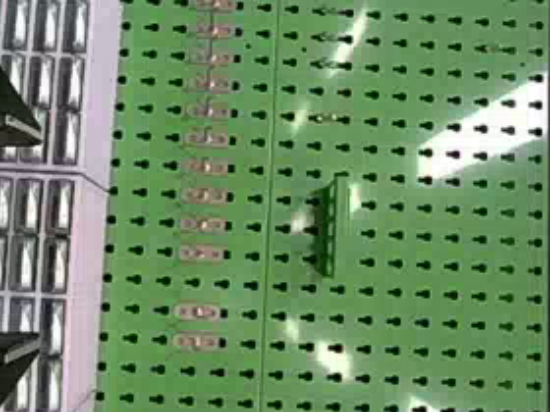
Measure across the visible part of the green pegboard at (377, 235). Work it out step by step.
Real span ~ 76.4 cm
Edges: (110, 235), (545, 235)
Apparent span = 545 - 110 = 435 px
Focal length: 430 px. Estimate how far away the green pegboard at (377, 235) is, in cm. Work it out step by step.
Distance from the camera = focal length * real span / apparent span = 430 * 76.4 / 435 = 75.5 cm
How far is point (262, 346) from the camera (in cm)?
72.5
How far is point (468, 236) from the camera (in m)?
0.74
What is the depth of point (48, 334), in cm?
56.6
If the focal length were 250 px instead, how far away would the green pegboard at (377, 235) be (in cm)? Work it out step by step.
Distance from the camera = focal length * real span / apparent span = 250 * 76.4 / 435 = 43.9 cm
